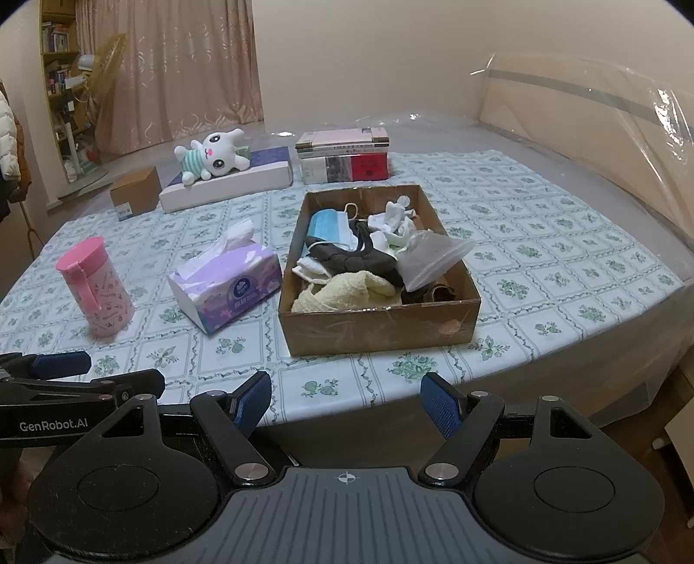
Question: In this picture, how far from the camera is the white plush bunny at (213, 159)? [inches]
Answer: about 27.9in

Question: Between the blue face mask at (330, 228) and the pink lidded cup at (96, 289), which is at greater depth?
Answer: the blue face mask

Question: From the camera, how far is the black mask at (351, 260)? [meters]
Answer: about 0.360m

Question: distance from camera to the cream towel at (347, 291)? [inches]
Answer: about 12.9in

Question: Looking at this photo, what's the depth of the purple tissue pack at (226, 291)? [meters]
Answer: about 0.385m

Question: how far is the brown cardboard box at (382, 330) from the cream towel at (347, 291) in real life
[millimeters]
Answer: about 55mm

